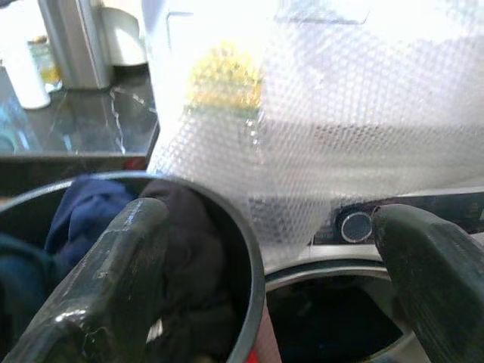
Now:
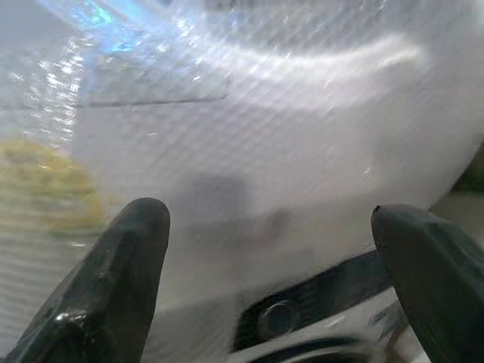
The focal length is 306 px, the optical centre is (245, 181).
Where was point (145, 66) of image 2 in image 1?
out of view
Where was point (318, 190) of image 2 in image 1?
[417, 113]
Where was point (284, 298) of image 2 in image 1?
[364, 212]
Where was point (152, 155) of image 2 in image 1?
[304, 60]
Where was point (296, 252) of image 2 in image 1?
[385, 168]
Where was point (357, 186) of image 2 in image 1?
[451, 116]
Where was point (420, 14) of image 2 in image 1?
out of view
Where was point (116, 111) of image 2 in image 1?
[291, 23]
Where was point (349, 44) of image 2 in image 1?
out of view
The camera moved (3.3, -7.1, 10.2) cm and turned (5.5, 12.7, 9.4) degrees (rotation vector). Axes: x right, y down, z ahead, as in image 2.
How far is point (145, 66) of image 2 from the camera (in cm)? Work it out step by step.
In image 1: out of view, so can't triangulate
Depth ≈ 16.9 cm
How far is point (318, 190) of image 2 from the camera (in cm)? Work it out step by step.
In image 1: (417, 113)
Lens distortion: small
With the camera's turn undone = (417, 113) rotated by (-5.5, -12.7, -9.4) degrees = (325, 129)
Parallax in y = 129 - 190 = -61 px
Pixels from centre = 129 - 181 = -52 px
Depth = (focal length * move down - pixels from centre * move ahead) / parallax = (306 * (-7.1) - (-52) * 10.2) / (-61) = (-2172.6 - (-530.4)) / (-61) = -1642.2 / (-61) = 26.9 cm
